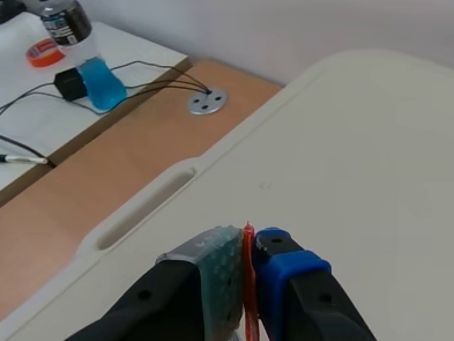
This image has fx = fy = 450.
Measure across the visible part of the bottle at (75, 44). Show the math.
True size ≈ 5.8 cm
Opposite edges: (64, 52), (92, 34)
Apparent size = √((92 - 64)² + (52 - 34)²) = 33 px
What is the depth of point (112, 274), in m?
0.332
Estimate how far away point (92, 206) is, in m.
0.706
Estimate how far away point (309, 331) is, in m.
0.085
